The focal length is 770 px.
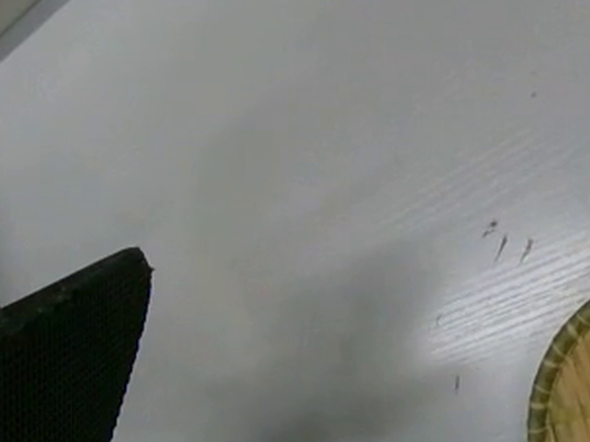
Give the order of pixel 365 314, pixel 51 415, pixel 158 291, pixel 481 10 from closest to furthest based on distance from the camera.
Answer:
pixel 51 415
pixel 481 10
pixel 365 314
pixel 158 291

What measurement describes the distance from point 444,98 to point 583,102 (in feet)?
0.25

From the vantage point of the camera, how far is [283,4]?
1.529 feet

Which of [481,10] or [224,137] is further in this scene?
[224,137]

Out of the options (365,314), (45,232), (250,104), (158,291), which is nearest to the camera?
(365,314)

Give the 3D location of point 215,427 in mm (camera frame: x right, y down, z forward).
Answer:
(-51, 135, 521)

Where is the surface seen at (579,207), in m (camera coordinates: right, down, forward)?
(0.141, -0.006, 0.366)

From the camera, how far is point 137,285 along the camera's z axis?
0.15 m

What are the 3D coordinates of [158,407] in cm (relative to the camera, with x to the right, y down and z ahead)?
(-9.2, 12.8, 55.1)

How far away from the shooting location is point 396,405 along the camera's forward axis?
43.8cm

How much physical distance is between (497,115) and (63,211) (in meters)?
0.35

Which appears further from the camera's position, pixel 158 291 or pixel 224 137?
pixel 158 291

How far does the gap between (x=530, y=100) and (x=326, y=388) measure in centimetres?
21.0

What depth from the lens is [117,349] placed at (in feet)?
0.46

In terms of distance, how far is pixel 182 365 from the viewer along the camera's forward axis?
0.53m

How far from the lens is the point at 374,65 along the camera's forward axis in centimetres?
43.1

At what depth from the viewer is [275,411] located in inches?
19.30

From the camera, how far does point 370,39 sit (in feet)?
1.42

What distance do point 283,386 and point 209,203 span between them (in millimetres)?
126

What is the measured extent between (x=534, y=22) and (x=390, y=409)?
229 millimetres

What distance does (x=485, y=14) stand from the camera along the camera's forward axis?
38.9 centimetres

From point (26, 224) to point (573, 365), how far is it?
0.44 meters
